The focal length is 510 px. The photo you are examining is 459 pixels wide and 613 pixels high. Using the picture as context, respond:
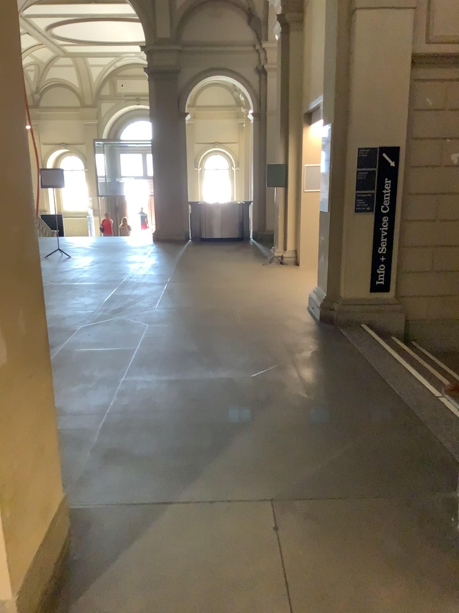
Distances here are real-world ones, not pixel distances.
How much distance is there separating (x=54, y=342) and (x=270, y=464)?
9.36ft

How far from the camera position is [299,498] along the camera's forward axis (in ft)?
8.17

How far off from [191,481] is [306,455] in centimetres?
68

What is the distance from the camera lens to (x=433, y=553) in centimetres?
211

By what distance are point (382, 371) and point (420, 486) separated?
160 centimetres

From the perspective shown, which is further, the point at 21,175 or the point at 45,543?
the point at 45,543

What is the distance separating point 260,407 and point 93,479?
49.4 inches

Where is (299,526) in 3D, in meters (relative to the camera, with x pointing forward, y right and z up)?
(2.29, 0.32, -1.02)

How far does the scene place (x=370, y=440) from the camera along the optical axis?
119 inches

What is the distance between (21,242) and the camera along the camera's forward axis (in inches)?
66.7

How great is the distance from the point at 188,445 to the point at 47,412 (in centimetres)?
118

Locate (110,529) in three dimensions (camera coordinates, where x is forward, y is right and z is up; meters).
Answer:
(2.28, -0.53, -1.02)

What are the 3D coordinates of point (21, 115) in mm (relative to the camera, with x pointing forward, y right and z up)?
(1712, -696, 621)

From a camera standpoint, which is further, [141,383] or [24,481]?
[141,383]

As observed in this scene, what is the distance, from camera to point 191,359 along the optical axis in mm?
4426

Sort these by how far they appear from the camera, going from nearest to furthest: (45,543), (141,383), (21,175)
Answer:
(21,175)
(45,543)
(141,383)

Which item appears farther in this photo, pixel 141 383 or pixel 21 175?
pixel 141 383

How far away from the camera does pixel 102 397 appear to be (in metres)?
3.66

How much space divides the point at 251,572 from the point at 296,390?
1821 millimetres

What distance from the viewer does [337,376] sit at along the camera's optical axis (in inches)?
158

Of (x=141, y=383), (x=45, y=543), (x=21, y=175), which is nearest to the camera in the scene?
(x=21, y=175)

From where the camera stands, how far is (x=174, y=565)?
2061mm

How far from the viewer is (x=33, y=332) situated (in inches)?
71.8
